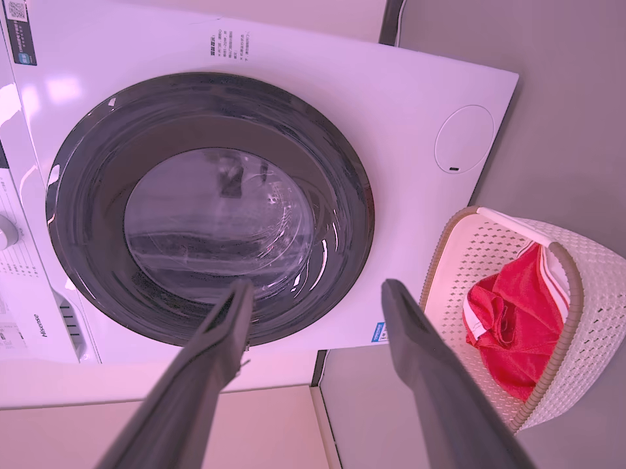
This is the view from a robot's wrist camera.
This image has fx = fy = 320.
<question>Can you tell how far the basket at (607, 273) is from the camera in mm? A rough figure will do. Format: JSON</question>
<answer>{"answer_mm": 322}</answer>
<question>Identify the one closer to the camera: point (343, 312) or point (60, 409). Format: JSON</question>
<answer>{"answer": "point (343, 312)"}</answer>
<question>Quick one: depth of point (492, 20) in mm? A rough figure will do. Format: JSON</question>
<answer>{"answer_mm": 556}</answer>
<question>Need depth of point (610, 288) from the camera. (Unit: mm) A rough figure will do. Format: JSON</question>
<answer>{"answer_mm": 311}</answer>
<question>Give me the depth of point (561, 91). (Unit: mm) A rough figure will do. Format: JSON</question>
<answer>{"answer_mm": 446}</answer>
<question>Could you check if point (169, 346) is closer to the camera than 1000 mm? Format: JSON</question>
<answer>{"answer": true}</answer>
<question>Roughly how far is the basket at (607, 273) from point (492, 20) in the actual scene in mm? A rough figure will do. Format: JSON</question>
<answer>{"answer_mm": 482}</answer>
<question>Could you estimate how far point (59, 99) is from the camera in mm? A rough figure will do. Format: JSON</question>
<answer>{"answer_mm": 385}</answer>
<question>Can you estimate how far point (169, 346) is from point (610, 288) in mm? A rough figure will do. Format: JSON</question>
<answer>{"answer_mm": 665}</answer>
